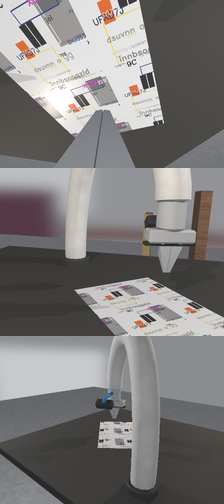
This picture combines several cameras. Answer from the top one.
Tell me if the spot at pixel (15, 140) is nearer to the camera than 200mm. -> No.
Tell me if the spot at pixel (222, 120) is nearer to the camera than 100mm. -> No.
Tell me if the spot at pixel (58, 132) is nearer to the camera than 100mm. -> No.
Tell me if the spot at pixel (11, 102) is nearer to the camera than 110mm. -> No.
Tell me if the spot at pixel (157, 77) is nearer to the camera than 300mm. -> Yes.
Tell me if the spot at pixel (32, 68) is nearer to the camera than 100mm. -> No.
